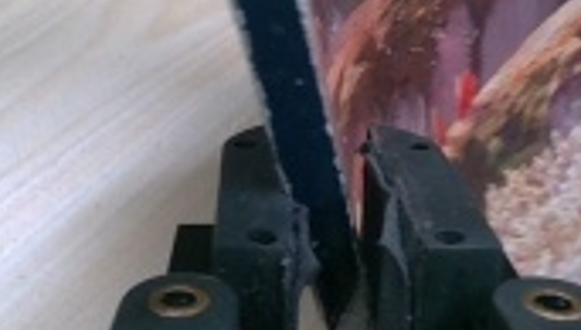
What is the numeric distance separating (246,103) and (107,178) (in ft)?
0.20

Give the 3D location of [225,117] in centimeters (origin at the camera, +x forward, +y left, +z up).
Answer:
(27.2, 2.4, 1.8)

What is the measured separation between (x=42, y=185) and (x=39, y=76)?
0.05 metres

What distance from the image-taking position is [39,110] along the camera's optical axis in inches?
9.99

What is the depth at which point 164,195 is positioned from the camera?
0.24 metres

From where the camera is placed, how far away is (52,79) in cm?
26.3

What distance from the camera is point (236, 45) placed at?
294mm

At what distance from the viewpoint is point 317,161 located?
82 mm

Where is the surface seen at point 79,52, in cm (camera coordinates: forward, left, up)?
(27.4, 8.0, 4.2)

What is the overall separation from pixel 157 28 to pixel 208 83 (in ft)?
0.11

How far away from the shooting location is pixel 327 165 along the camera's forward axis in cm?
8.2

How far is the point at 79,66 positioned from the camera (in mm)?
270

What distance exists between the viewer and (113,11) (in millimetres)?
290

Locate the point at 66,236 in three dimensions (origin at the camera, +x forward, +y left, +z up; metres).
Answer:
(0.228, 0.070, -0.022)

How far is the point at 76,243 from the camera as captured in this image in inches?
8.95
